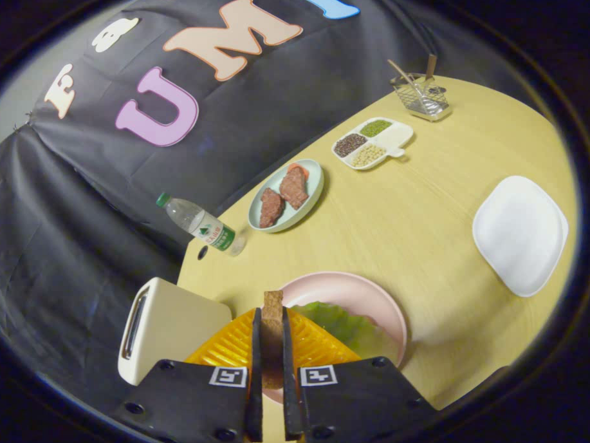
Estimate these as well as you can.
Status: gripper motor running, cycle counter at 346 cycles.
[request] Is the surface at (204, 160) in excess of 10 inches from the lens?
[reply] Yes.
[request] Looking at this photo, would you say the surface at (119, 204) is nearer to the camera than the surface at (112, 159)?
[reply] No.
[request] I'm trying to figure out if the green plate located at (315, 192) or the toaster located at (166, 328) is closer to the camera. Which?
[reply] The toaster.
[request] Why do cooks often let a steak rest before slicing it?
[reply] To keep its juices in
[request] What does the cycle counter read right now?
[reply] The cycle counter reads 346 cycles.
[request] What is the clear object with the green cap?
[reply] A plastic bottle
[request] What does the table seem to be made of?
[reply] Wood
[request] The pink plate located at (365, 295) — depth?
[reply] 8.4 inches.
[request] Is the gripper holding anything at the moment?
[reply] Yes, it is holding a brown, slab-like piece upright between its jaws.
